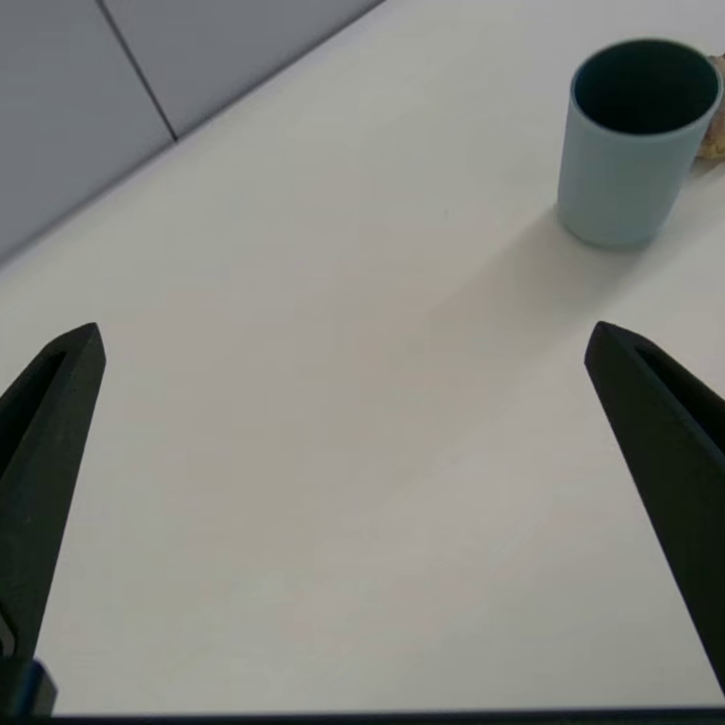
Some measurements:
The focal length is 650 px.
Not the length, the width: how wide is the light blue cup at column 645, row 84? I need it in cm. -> Somewhere near 7.3 cm.
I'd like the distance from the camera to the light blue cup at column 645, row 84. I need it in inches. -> 14.4 in from the camera.
